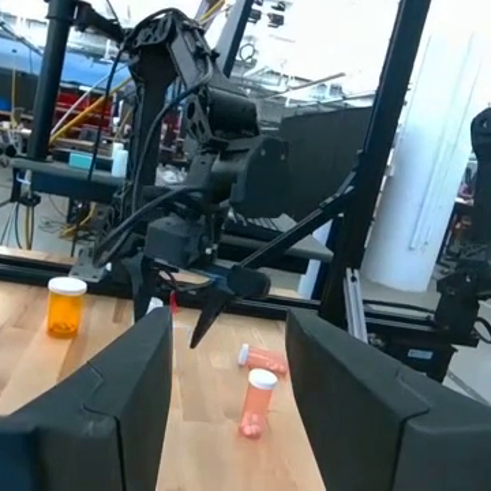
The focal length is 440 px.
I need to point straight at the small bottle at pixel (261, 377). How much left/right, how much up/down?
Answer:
2.2 inches to the right / 7.9 inches down
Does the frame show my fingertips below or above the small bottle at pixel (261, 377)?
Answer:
above
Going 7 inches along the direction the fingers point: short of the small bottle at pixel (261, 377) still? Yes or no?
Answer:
yes
